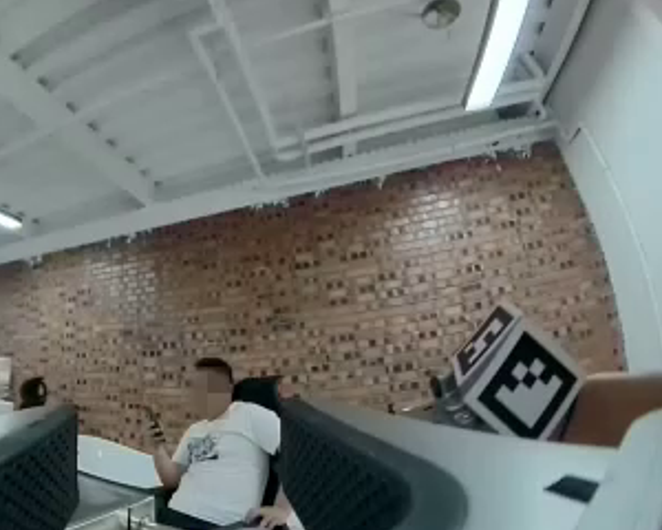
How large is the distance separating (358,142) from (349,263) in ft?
3.563

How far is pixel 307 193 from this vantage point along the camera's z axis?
10.409 ft

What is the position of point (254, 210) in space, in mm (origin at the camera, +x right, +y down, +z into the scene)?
(-698, -514, 3102)

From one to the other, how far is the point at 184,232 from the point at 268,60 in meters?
1.806

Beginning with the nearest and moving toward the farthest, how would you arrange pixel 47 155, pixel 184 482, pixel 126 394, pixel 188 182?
pixel 184 482 < pixel 47 155 < pixel 126 394 < pixel 188 182

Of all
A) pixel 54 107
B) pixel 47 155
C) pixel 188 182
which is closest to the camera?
pixel 54 107

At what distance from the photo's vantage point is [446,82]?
2.599 m

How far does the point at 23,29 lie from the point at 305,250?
2.663 m

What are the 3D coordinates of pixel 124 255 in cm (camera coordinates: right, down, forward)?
(-202.4, -7.9, 288.3)

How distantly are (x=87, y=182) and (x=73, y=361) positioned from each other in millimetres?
1827

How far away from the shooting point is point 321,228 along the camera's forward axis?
306.3cm

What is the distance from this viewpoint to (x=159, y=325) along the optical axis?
2.658 m

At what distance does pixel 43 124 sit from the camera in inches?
58.78

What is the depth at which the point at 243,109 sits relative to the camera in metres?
2.285

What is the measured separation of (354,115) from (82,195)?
272.9cm

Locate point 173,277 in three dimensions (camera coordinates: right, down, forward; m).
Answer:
(-1.420, 0.130, 2.826)

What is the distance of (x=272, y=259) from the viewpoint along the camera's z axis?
2951 millimetres

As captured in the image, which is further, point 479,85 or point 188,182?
point 188,182

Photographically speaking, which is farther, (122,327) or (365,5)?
(122,327)

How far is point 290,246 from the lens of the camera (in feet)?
9.851

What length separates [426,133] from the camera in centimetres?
314.3

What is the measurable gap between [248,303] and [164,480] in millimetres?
1701
